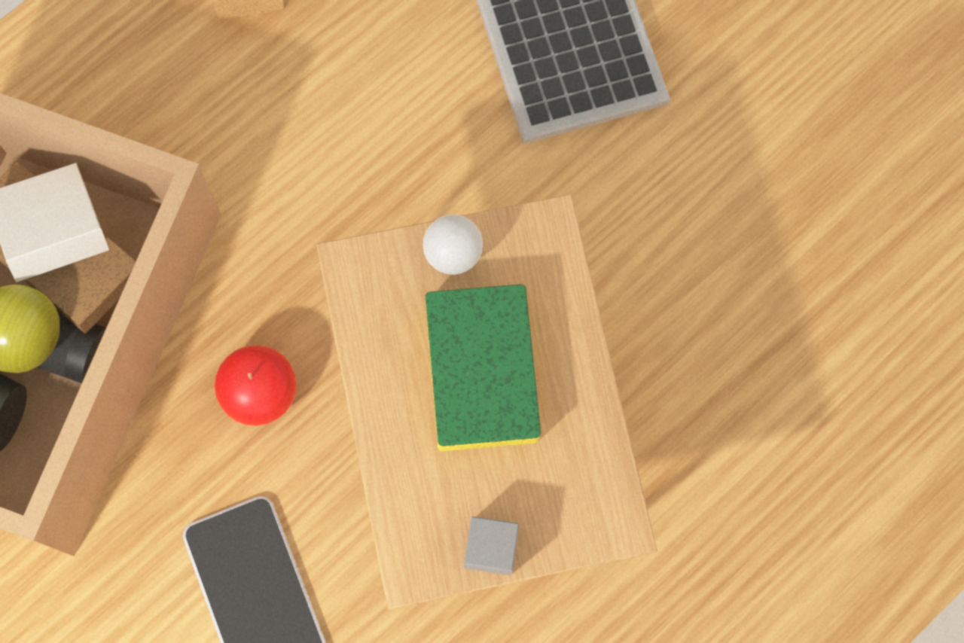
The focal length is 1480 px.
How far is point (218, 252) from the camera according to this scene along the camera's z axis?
1221 millimetres

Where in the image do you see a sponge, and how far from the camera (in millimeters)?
(482,367), 1031 millimeters

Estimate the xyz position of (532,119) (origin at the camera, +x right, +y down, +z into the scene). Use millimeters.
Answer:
(42, -169, 1240)

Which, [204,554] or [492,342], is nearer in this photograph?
[492,342]

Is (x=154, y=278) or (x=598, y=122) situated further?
(x=598, y=122)

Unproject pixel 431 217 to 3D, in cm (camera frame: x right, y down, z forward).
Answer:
(-4.2, -8.6, 123.3)

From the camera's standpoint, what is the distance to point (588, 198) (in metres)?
1.242

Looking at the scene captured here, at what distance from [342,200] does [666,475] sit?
0.350 metres

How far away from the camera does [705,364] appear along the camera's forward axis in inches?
47.60

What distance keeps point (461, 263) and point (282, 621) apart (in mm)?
321

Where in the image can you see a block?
[491, 546]

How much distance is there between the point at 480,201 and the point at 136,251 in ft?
0.941

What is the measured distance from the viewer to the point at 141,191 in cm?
119.6

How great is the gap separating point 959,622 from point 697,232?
0.874 meters

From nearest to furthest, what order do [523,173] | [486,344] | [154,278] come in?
[486,344] < [154,278] < [523,173]

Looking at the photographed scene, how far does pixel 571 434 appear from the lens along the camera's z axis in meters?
1.048

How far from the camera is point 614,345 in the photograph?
1211mm

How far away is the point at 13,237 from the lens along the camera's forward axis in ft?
3.632

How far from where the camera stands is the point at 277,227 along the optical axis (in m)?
1.228
